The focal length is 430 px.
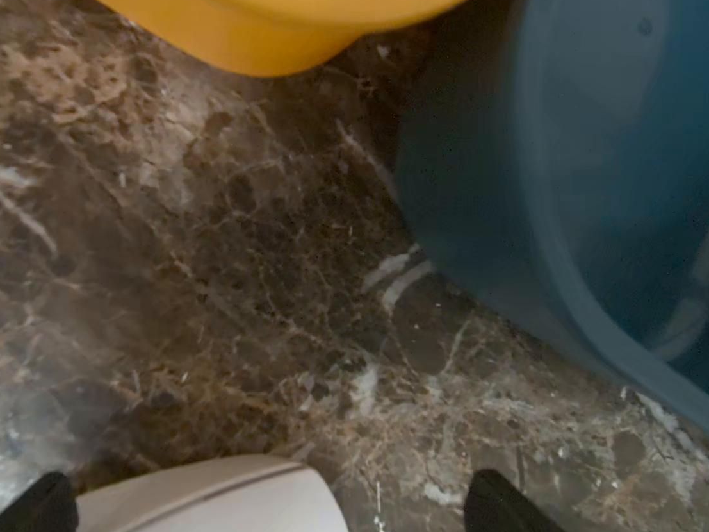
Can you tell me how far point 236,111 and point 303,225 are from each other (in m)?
0.04

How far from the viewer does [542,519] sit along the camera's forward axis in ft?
0.29

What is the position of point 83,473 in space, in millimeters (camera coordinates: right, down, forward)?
(-75, 54, 110)

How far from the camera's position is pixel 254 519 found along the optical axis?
0.11m

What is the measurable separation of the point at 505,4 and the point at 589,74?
10.3cm

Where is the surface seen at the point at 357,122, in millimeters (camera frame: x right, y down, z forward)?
(0, -42, 136)

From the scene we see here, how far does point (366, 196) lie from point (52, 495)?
0.11 metres

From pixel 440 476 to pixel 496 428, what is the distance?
26 mm

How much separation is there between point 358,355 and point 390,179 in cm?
5.3

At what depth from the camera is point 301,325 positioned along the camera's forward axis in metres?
0.13

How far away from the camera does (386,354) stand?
146 mm

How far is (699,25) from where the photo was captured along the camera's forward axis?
187 mm

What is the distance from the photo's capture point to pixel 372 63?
0.450ft

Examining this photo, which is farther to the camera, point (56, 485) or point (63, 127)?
point (63, 127)

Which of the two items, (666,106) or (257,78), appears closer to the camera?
(257,78)

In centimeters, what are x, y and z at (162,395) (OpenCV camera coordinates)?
(-5.6, 3.5, 11.7)

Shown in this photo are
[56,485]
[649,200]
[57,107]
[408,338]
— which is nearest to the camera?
[56,485]

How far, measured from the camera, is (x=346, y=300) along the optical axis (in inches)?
5.47

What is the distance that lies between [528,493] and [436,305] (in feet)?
0.25

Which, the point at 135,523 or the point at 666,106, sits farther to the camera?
the point at 666,106

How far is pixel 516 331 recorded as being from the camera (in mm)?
167

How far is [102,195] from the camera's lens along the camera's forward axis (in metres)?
0.11

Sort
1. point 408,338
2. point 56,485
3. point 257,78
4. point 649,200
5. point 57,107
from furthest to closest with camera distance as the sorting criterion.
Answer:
point 649,200, point 408,338, point 257,78, point 57,107, point 56,485
